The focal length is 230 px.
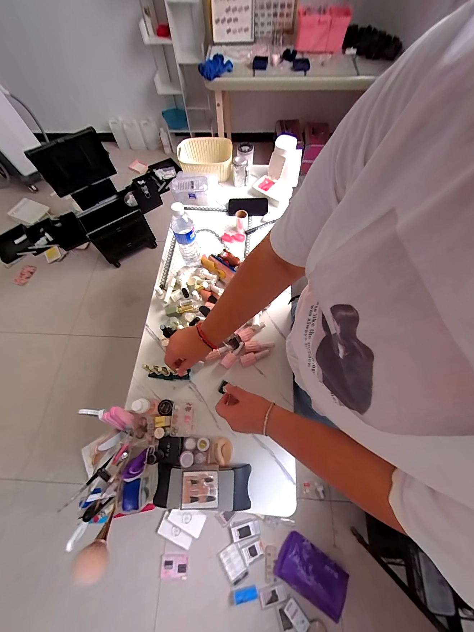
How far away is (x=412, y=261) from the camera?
194 millimetres

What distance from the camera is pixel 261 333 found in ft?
2.19

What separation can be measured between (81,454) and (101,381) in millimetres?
367

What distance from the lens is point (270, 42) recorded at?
143.5 cm

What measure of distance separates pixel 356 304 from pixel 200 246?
67.5cm

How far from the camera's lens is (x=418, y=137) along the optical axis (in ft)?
0.58

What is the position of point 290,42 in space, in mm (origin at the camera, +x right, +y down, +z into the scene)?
(333, -1717, 1439)

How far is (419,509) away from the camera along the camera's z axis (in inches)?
10.34

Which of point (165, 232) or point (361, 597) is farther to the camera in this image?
point (165, 232)

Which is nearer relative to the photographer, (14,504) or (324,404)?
(324,404)

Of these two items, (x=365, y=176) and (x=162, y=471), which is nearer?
(x=365, y=176)

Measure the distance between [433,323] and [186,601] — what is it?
149.8 centimetres

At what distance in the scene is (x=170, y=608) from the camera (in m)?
0.96

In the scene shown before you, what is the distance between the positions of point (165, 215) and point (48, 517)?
6.804 ft

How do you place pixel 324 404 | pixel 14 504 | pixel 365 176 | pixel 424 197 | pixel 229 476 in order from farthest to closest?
pixel 14 504 → pixel 229 476 → pixel 324 404 → pixel 365 176 → pixel 424 197

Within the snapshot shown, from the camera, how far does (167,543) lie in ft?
3.44

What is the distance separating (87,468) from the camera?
1166 mm

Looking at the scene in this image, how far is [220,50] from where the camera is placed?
1.36 metres

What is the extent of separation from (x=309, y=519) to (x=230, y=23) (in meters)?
2.74

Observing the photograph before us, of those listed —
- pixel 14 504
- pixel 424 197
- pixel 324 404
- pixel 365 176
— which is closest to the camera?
pixel 424 197

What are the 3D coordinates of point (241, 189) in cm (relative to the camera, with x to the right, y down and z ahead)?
(2.0, -51.7, 93.3)

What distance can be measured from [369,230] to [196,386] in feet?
1.77

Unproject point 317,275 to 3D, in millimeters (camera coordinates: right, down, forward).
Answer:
(107, -54, 305)
